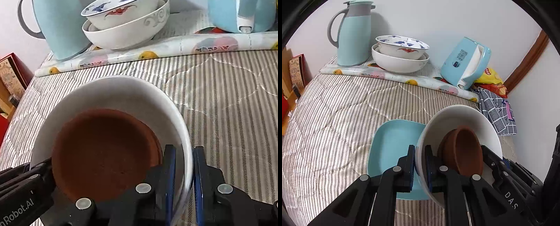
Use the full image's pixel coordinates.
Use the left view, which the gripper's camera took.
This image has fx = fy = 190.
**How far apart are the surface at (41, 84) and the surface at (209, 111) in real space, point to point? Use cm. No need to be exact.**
41

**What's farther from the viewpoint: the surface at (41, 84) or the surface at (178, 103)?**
surface at (41, 84)

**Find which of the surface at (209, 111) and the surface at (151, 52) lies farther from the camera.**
surface at (151, 52)

